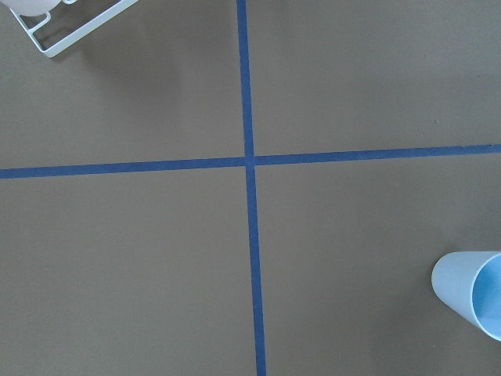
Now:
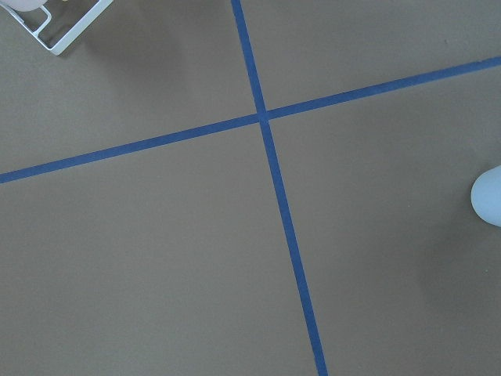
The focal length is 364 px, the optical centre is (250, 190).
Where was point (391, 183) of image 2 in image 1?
[361, 248]
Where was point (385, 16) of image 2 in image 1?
[384, 86]
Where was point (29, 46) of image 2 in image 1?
[21, 42]
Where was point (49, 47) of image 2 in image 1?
[43, 48]
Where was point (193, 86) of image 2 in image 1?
[186, 118]
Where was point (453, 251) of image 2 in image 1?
[407, 323]
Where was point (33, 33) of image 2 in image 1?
[28, 30]
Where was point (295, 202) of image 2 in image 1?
[266, 251]
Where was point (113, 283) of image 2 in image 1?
[69, 303]
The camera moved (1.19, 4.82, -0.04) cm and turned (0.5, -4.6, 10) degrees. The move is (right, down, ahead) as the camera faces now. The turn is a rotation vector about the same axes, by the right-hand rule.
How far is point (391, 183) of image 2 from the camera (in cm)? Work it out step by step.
Same point in image 1: (361, 248)
Lens distortion: small
Without the rotation = (361, 248) rotated by (-0.5, 4.6, -10) degrees = (403, 230)
Disparity in y = 230 − 183 = 47 px
Pixels from centre = 230 − 190 = 40 px
Depth = (focal length × move down − pixels from centre × move ahead) ÷ disparity = (364 × 4.82 − 40 × (-0.04)) ÷ 47 = (1754.48 − (-1.6)) ÷ 47 = 1756.08 ÷ 47 = 37.4 cm
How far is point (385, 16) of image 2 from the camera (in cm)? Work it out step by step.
Same point in image 1: (384, 86)
Lens distortion: small
Without the rotation = (384, 86) rotated by (-0.5, 4.6, -10) degrees = (397, 61)
Disparity in y = 61 − 16 = 45 px
Pixels from centre = 61 − 190 = -129 px
Depth = (focal length × move down − pixels from centre × move ahead) ÷ disparity = (364 × 4.82 − (-129) × (-0.04)) ÷ 45 = (1754.48 − 5.16) ÷ 45 = 1749.32 ÷ 45 = 38.9 cm
